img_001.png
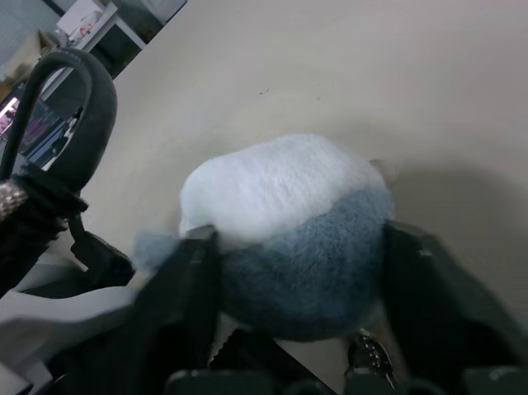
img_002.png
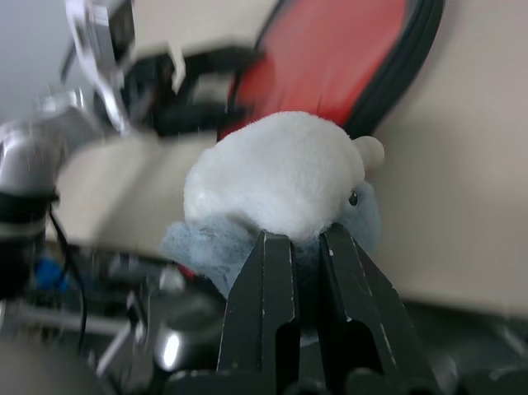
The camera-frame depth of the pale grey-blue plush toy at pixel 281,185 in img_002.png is 4 in.
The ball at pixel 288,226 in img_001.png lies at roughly 3 in from the camera.
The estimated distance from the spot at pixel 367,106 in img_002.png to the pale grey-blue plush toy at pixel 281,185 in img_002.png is 4 in.
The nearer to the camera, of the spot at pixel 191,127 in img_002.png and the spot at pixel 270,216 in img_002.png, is the spot at pixel 270,216 in img_002.png.
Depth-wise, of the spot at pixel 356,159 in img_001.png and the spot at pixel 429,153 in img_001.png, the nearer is the spot at pixel 356,159 in img_001.png.
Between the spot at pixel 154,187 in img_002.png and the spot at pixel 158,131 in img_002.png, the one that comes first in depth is the spot at pixel 158,131 in img_002.png.
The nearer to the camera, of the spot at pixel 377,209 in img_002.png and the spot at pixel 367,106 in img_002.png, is the spot at pixel 377,209 in img_002.png.
